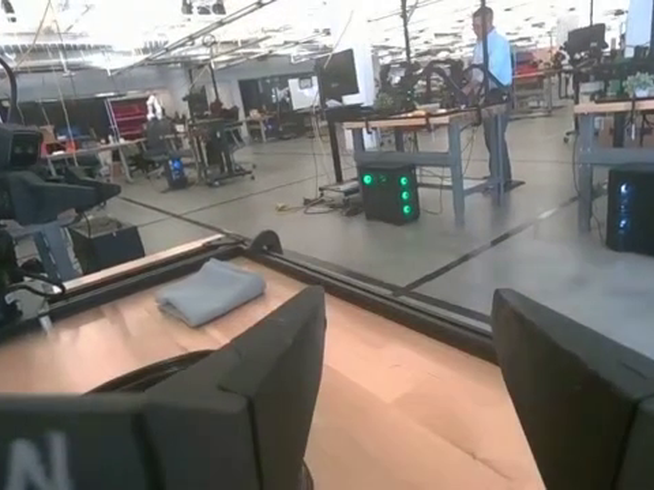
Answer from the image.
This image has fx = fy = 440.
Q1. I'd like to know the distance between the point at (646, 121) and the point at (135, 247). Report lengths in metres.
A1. ~3.32 m

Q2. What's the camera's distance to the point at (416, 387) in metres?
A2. ~0.38 m

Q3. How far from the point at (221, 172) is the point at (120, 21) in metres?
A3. ~1.76 m

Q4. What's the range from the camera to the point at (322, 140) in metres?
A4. ~4.93 m

